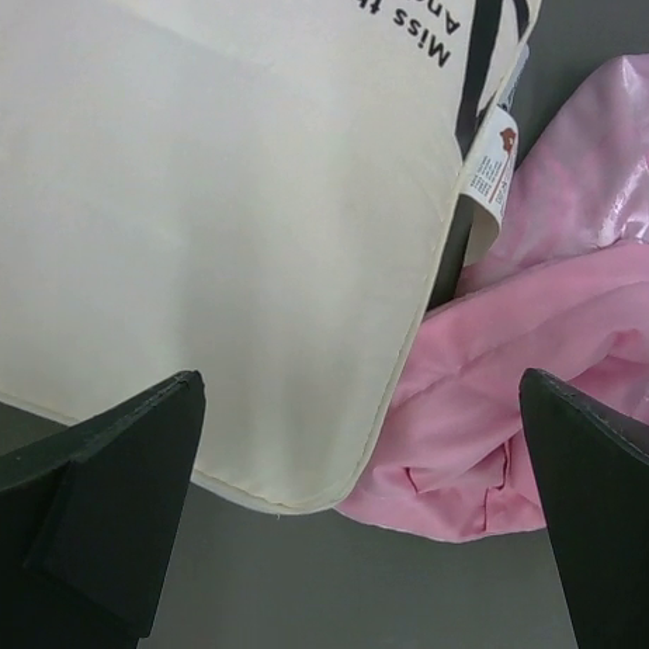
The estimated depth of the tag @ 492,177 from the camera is 24.7 centimeters.
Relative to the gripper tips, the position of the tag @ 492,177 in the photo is higher.
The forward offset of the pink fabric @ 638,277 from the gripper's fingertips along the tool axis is 11.6 centimeters.
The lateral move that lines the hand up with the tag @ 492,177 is 5.9 centimeters right.
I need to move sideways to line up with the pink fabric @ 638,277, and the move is 14.4 centimeters right.
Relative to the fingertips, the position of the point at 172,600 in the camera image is lower.
